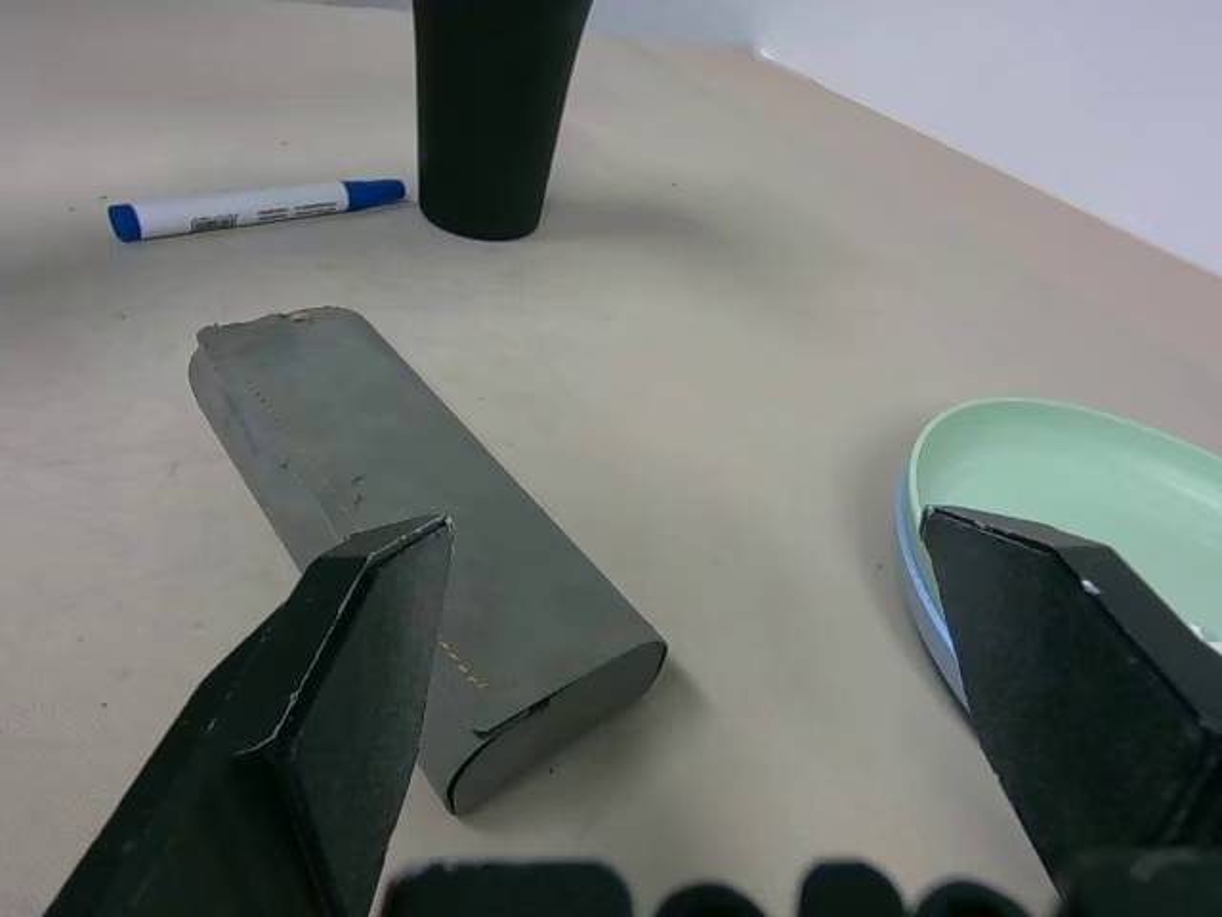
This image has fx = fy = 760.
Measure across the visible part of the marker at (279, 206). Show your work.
True size ≈ 12.5 cm
Endpoints: (112, 224), (406, 193)
Apparent size = √((406 - 112)² + (224 - 193)²) = 296 px
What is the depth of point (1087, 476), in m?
0.285
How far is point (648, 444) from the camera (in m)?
0.266
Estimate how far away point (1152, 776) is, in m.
0.062
